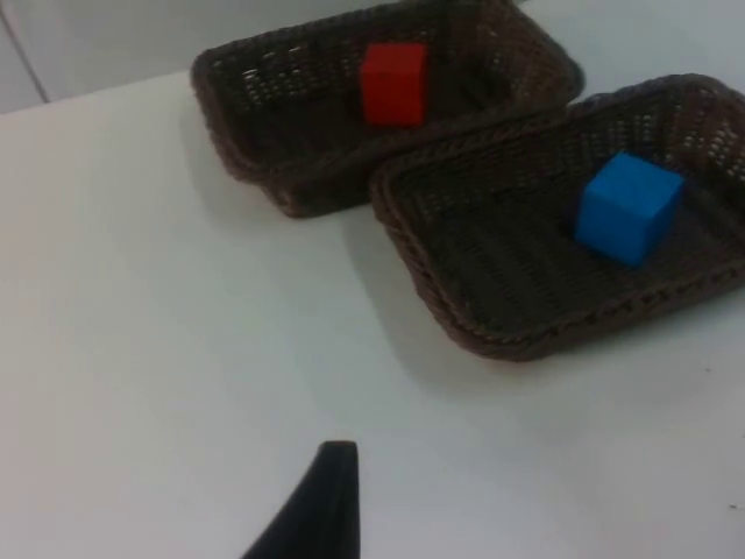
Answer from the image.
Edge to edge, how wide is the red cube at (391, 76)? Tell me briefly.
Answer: About 5.2 centimeters across.
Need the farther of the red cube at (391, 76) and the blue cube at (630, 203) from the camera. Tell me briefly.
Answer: The red cube is more distant.
